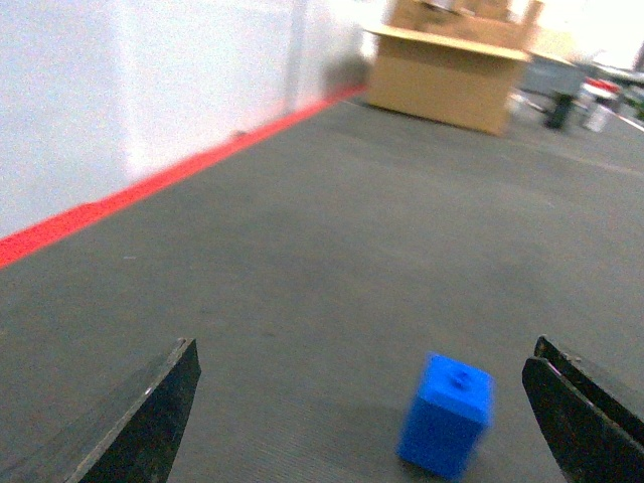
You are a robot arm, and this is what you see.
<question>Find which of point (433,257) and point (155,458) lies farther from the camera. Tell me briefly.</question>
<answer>I'd go with point (433,257).</answer>
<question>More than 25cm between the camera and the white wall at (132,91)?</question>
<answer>yes</answer>
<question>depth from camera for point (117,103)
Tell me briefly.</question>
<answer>Maybe 57.4cm.</answer>
